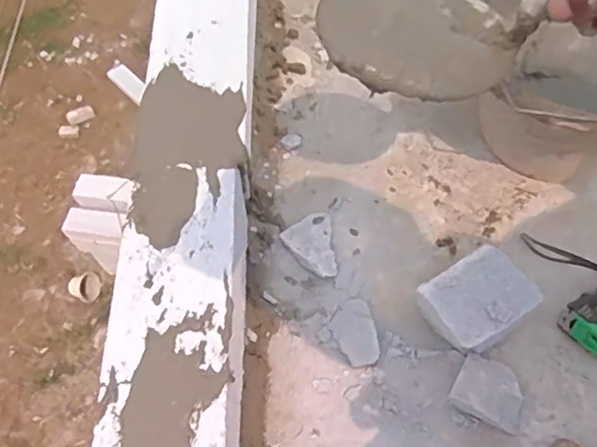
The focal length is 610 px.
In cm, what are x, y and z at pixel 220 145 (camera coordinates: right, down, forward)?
(-7.0, -7.0, 54.8)

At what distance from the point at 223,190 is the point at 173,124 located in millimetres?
88

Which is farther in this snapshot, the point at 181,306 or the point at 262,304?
the point at 262,304

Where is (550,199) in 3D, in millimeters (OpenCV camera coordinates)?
(279, -27, 664)

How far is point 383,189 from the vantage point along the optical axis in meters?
0.69

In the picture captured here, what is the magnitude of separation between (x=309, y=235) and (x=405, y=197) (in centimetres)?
12.4

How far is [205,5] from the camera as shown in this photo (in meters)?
0.66

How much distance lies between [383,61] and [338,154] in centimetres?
31.5

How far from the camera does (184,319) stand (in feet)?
1.52

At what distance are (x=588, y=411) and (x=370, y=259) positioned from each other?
9.91 inches

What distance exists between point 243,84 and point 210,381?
0.963ft

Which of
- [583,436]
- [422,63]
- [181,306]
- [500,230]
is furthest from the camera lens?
[500,230]

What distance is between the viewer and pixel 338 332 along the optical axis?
0.58 m

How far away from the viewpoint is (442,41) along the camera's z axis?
16.72 inches

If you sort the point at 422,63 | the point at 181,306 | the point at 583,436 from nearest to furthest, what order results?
the point at 422,63, the point at 181,306, the point at 583,436

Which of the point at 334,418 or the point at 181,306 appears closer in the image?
the point at 181,306

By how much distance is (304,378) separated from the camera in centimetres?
57.0

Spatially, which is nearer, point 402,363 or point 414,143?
point 402,363

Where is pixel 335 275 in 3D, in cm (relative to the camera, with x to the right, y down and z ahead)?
(3.8, 5.3, 61.5)

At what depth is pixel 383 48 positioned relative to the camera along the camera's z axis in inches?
16.22

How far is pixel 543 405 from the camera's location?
1.807 feet

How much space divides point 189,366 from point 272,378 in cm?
14.4

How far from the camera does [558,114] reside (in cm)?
52.0
